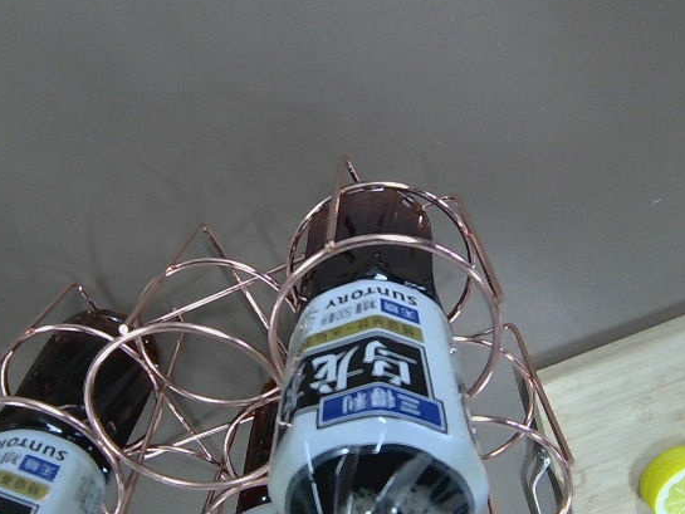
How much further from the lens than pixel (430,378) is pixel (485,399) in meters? Pixel (485,399) sits 0.240 metres further back.
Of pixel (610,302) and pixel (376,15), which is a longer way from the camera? Pixel (610,302) is further.
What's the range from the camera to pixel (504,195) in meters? Somewhere near 0.359 metres.
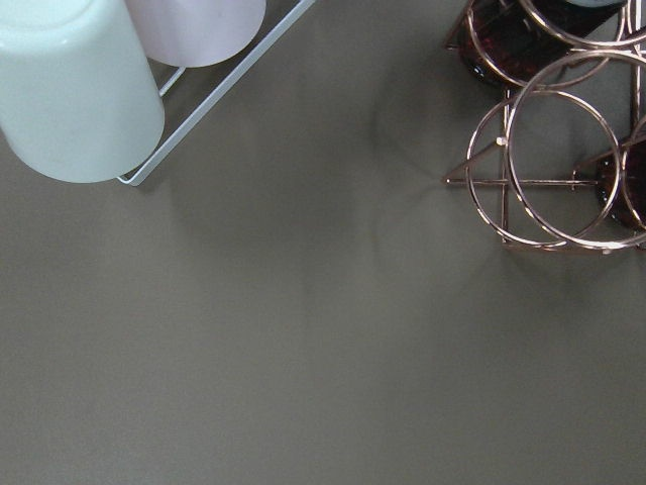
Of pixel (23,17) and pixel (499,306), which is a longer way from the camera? Pixel (499,306) is further.
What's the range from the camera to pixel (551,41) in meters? Somewhere near 0.279 metres.
